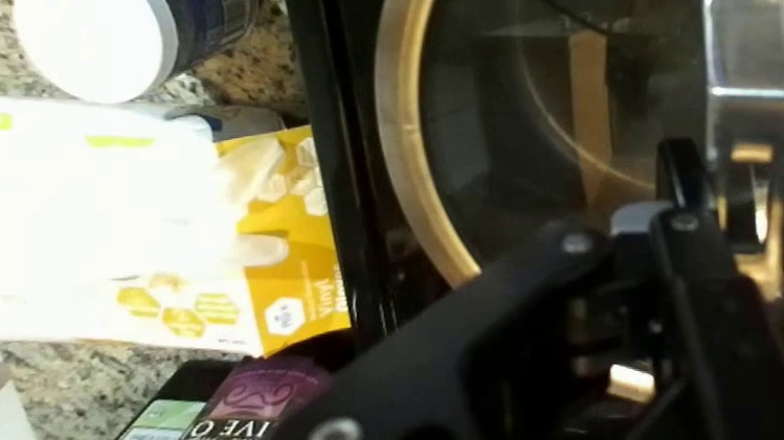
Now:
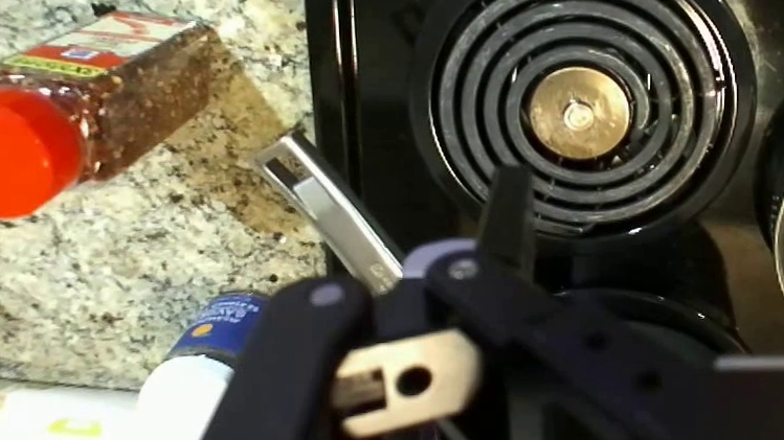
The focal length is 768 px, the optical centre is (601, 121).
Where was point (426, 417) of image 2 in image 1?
moved
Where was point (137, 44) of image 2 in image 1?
out of view
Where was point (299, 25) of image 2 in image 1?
out of view
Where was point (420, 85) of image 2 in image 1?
out of view
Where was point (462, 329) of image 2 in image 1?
on the gripper
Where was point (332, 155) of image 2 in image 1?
out of view
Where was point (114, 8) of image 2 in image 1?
out of view
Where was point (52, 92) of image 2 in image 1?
out of view
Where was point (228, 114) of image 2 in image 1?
out of view
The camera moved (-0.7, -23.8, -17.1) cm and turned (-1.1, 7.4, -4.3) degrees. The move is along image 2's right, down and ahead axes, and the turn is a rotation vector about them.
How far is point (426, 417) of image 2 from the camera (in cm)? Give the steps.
In image 1: it moved, so can't triangulate
Estimated depth ≈ 11.0 cm
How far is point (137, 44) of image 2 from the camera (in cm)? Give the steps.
In image 1: out of view, so can't triangulate
Estimated depth ≈ 40.4 cm
